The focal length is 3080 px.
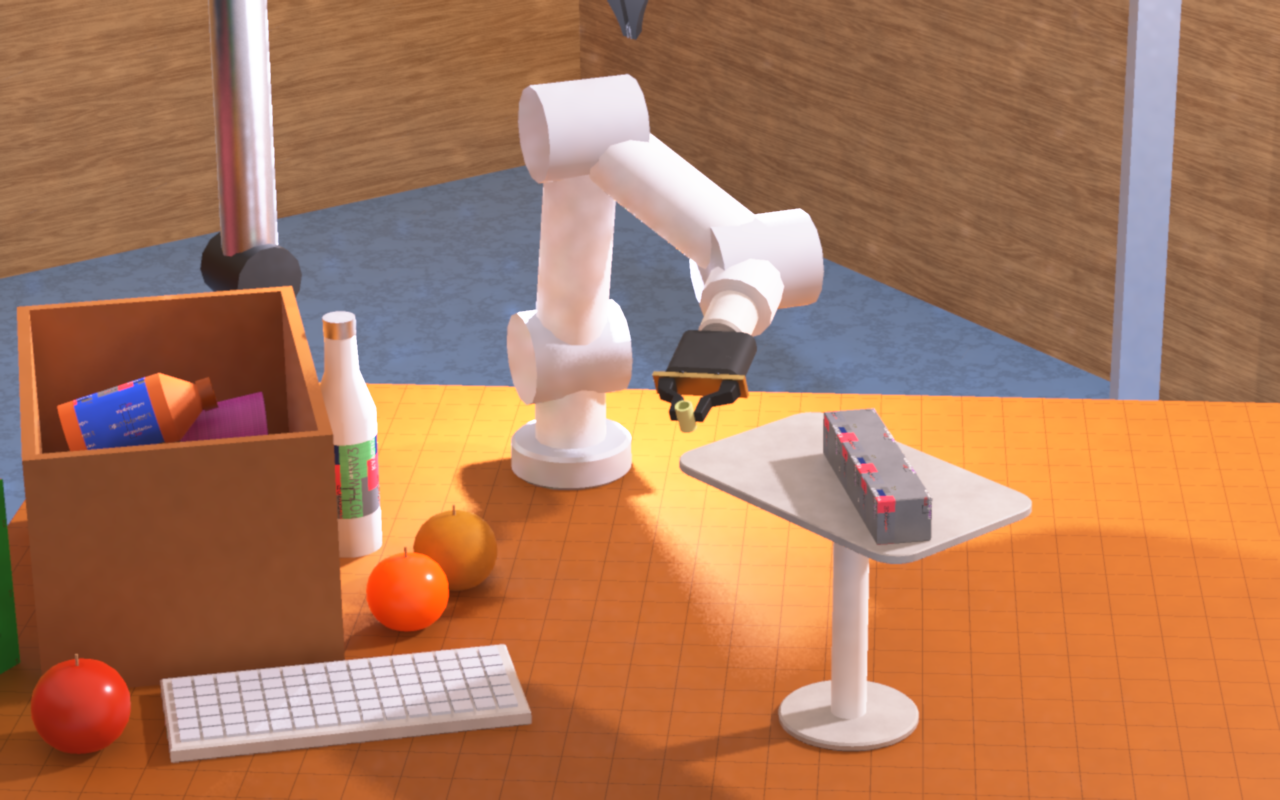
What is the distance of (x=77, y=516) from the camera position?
8.510 feet

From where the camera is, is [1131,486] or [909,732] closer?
[909,732]

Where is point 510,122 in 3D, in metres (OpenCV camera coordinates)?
(-0.287, -0.616, 6.833)

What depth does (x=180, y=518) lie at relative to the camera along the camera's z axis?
2613 mm

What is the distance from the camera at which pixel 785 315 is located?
598.3 centimetres

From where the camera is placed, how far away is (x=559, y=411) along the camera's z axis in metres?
3.039

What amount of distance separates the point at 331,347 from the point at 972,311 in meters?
3.226

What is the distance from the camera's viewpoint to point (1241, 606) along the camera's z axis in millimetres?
2787

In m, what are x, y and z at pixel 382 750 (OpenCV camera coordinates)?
(-0.213, 0.290, 2.551)

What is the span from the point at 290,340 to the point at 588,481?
0.351 m

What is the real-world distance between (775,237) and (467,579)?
43.3cm

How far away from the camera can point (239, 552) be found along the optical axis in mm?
2635

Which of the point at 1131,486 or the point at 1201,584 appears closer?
the point at 1201,584

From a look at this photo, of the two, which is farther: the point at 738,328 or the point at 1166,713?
the point at 738,328

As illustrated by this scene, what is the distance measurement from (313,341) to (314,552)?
3.256 meters

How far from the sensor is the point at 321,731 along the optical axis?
2554 mm

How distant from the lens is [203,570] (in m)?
2.635
